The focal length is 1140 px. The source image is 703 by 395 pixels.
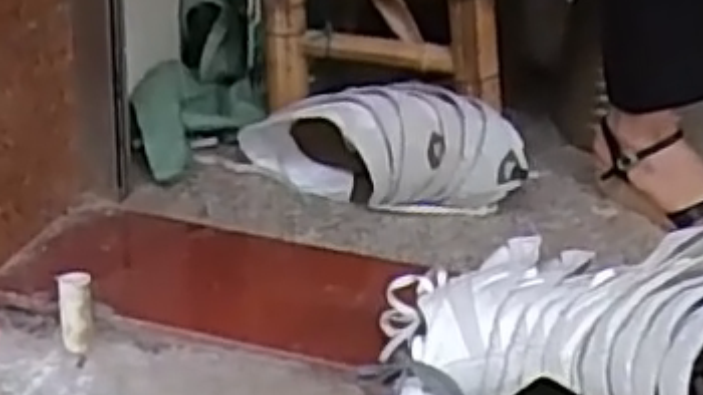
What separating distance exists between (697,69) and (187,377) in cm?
64.6

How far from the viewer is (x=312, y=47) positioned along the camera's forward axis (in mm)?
1446

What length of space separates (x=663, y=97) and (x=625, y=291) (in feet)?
1.410

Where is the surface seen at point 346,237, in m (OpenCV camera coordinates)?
(-0.006, 0.047, 1.321)

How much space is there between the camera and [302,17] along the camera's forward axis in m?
1.426

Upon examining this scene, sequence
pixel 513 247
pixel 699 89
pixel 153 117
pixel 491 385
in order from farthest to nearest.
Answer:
pixel 153 117 > pixel 699 89 > pixel 513 247 > pixel 491 385

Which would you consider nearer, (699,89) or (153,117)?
(699,89)

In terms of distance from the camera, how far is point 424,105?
132.7cm

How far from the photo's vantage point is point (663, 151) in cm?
136.0

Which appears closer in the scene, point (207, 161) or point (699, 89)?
point (699, 89)

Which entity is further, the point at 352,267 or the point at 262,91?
the point at 262,91

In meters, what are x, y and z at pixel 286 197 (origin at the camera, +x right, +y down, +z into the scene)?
(-0.080, 0.000, 1.395)

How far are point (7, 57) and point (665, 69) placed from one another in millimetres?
717

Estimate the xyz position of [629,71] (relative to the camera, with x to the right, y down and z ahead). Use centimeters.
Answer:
(32.2, -14.6, 133.0)

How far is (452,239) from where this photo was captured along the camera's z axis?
4.367 ft

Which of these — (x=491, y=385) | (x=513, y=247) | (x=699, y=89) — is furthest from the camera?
(x=699, y=89)

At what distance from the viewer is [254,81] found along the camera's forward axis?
4.928 ft

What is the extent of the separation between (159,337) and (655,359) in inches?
19.80

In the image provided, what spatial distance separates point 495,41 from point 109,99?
463mm

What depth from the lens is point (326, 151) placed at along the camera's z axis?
137.1cm

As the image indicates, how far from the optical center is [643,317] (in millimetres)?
899

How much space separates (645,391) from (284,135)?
670mm

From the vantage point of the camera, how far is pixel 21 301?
3.850 ft
